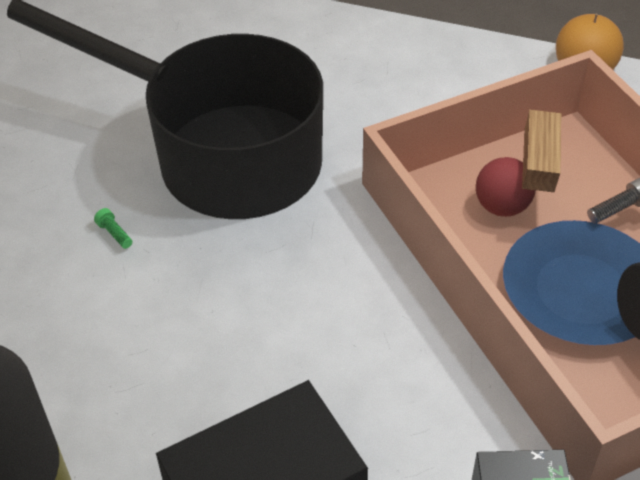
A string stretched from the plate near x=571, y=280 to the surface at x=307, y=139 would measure eleven inches.
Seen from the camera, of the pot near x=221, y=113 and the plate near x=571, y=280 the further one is the pot.
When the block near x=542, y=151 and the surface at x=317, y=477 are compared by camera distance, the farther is the block near x=542, y=151.
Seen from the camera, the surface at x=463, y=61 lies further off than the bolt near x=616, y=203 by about eight inches.
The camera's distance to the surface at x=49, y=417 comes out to thirty-five inches.
